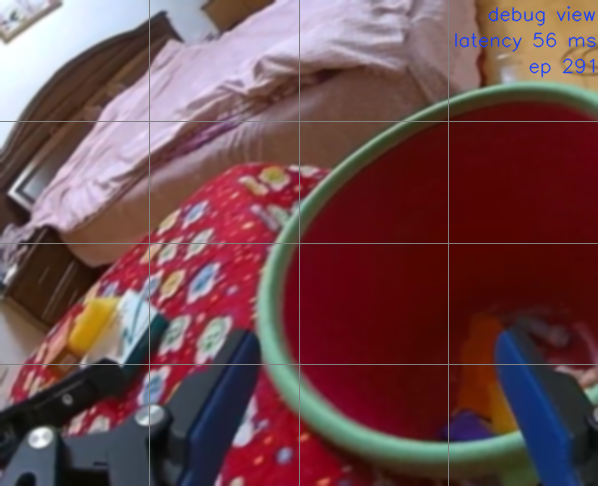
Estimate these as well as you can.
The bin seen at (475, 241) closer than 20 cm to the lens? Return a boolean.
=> false
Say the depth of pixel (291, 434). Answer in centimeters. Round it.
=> about 20 cm
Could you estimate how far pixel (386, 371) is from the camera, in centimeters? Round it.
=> about 34 cm
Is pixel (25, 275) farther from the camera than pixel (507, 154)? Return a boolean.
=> true
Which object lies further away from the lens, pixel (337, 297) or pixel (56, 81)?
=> pixel (56, 81)
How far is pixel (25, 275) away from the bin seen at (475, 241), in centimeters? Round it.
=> about 203 cm
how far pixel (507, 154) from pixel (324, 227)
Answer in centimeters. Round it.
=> about 14 cm
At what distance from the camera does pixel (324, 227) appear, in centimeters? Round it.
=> about 30 cm
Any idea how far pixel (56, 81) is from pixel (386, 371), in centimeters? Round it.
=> about 273 cm
